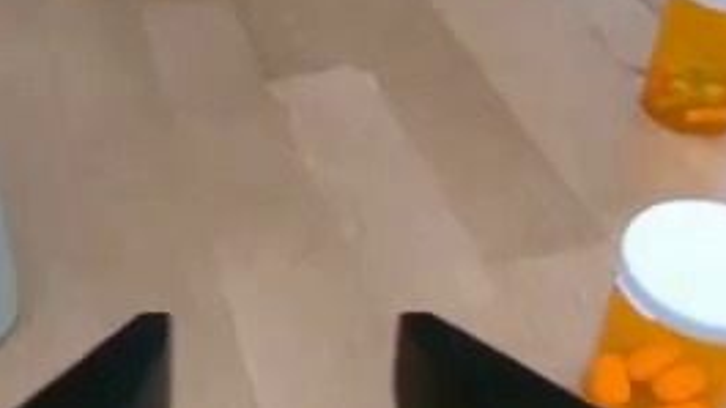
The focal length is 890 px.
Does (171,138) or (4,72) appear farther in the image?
(4,72)

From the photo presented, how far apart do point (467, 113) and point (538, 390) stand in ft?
1.027

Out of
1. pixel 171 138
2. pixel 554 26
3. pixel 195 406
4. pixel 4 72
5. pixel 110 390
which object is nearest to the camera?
pixel 110 390

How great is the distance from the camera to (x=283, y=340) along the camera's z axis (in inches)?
11.92

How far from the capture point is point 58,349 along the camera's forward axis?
29.2cm

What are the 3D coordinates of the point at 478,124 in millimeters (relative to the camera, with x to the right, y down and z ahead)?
(46, -33, 390)

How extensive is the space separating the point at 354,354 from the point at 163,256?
3.20 inches

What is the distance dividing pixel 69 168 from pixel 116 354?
28.8 centimetres

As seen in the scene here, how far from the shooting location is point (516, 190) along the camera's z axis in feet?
1.189

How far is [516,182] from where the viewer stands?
365mm

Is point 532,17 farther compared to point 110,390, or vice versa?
point 532,17

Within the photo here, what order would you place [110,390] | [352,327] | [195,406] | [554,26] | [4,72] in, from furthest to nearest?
1. [554,26]
2. [4,72]
3. [352,327]
4. [195,406]
5. [110,390]

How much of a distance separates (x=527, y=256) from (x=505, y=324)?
1.31 inches

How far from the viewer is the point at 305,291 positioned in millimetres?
318

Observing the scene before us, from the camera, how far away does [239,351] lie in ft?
0.976

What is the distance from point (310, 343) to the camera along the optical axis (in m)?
0.303

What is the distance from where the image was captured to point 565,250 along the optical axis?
13.43 inches

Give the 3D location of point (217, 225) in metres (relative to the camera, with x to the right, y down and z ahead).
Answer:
(-0.056, 0.008, 0.339)

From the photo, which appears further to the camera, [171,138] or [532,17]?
[532,17]

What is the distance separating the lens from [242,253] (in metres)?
0.329

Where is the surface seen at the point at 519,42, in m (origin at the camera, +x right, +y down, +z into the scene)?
(0.069, -0.075, 0.433)

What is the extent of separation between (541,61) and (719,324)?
0.205m

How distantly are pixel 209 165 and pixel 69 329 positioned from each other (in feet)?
0.318
